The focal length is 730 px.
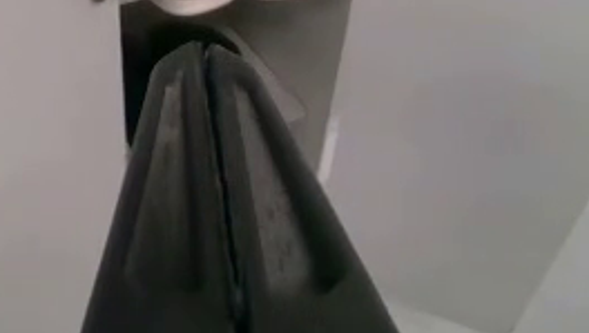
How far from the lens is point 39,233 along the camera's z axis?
0.701 m

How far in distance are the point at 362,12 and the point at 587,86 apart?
22.0 centimetres

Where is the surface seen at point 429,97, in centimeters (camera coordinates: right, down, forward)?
(14.1, -7.6, 82.6)

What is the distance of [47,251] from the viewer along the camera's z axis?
72.7 centimetres

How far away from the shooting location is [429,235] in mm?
981

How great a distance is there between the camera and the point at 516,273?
37.72 inches

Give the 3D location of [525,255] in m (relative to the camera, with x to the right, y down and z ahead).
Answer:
(0.261, 0.101, 0.929)

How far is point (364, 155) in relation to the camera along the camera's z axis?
933mm

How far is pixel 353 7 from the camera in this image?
0.785 m

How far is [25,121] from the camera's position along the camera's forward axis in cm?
60.3

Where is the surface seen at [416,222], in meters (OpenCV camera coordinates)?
(0.146, 0.068, 0.972)

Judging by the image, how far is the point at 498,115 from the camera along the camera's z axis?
804mm

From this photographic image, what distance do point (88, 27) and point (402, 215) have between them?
0.530m

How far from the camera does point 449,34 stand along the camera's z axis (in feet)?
2.501

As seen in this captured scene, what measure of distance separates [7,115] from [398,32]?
16.20 inches
